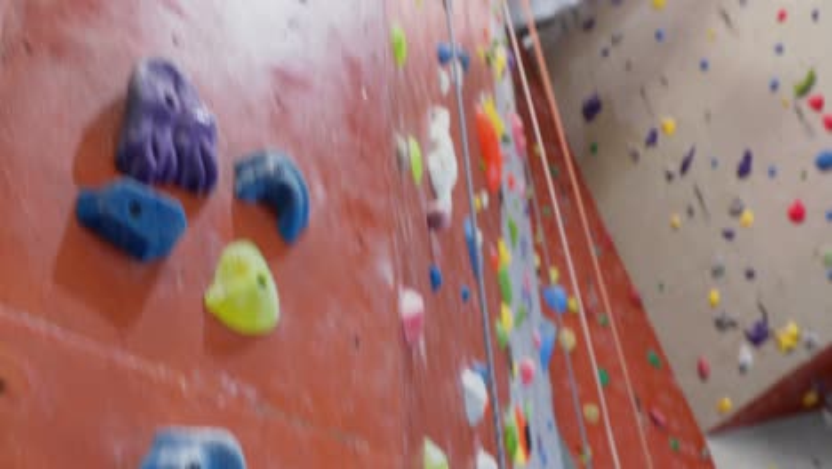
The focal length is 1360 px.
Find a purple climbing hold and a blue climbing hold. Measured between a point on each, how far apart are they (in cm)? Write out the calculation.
Purple climbing hold: pixel (168, 130), depth ≈ 230.6 cm
Blue climbing hold: pixel (132, 217), depth ≈ 219.4 cm
Offset in the image plane ≈ 15.3 cm
Depth offset = 230.6 − 219.4 = 11.2 cm
Total distance = √(offset in the image plane² + depth offset²) = √(15.3² + 11.2²) = 19.0 cm
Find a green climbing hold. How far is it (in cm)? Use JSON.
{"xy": [244, 290], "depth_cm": 245.0}
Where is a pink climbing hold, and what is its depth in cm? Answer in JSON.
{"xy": [411, 315], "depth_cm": 310.9}
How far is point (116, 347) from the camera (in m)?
2.172
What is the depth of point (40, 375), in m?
2.040
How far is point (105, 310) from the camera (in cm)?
216.8
